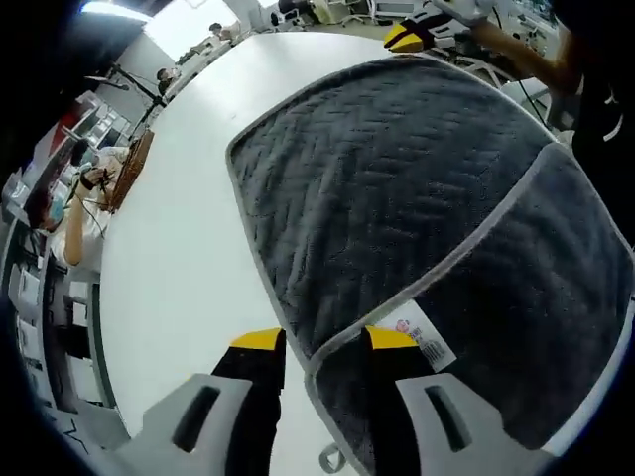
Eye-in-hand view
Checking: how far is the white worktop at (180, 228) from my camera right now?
Roughly 26.2 centimetres.

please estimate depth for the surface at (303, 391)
Roughly 13.0 centimetres.

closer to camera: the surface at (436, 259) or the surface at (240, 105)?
The surface at (436, 259).

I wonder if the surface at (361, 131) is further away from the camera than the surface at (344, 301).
Yes.

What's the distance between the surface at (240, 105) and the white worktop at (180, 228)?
Roughly 25.1 centimetres.

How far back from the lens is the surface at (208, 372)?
Roughly 16.7 centimetres.

